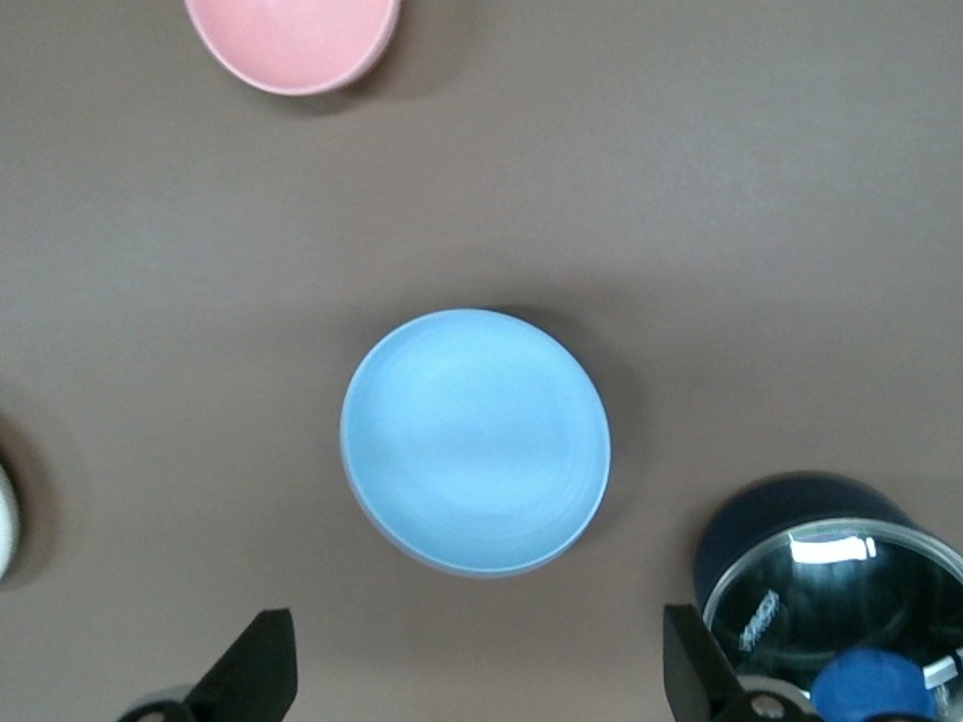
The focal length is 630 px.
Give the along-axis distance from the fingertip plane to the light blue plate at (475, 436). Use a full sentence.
The gripper's remaining advance to be level with the light blue plate at (475, 436) is 12.4 inches.
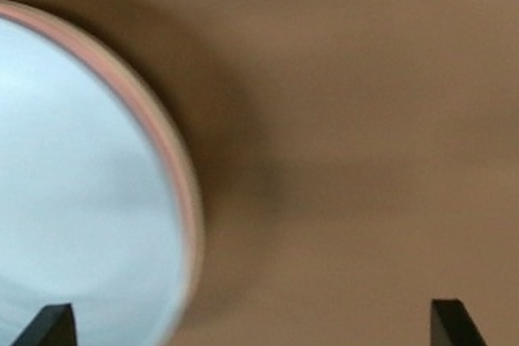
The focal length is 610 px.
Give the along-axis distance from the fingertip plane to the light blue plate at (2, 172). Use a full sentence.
The gripper's remaining advance to be level with the light blue plate at (2, 172) is 5.5 inches.
